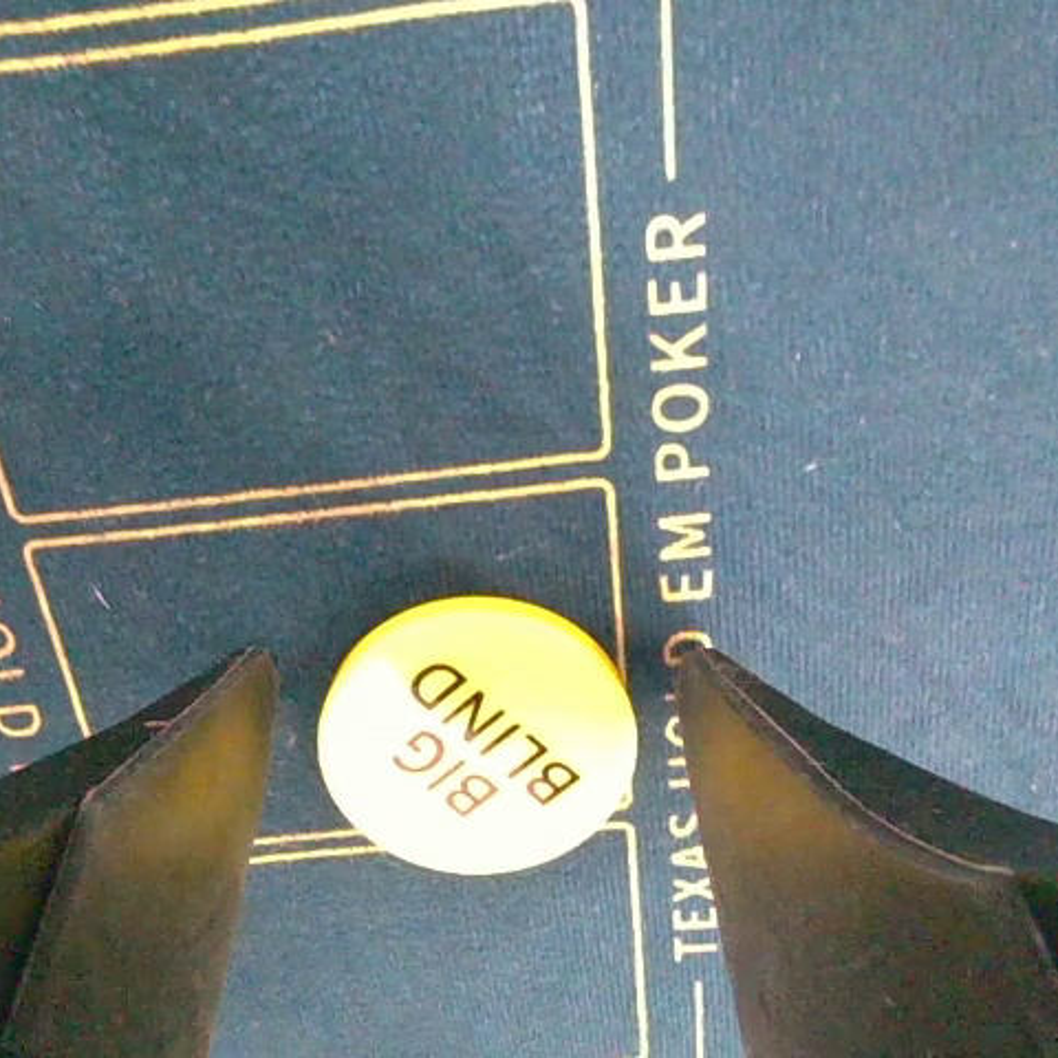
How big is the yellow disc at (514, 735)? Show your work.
Real span: about 4.7 cm
Opposite edges: (318, 735), (635, 735)
Span in the image = 635 - 318 = 317 px
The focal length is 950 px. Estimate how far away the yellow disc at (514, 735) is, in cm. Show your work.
Depth = focal length * real span / span in the image = 950 * 4.7 / 317 = 14.1 cm
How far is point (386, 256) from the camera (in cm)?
12.5
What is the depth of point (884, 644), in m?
0.149
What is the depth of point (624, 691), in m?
0.143
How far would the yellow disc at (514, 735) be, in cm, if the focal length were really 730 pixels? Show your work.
Depth = focal length * real span / span in the image = 730 * 4.7 / 317 = 10.8 cm
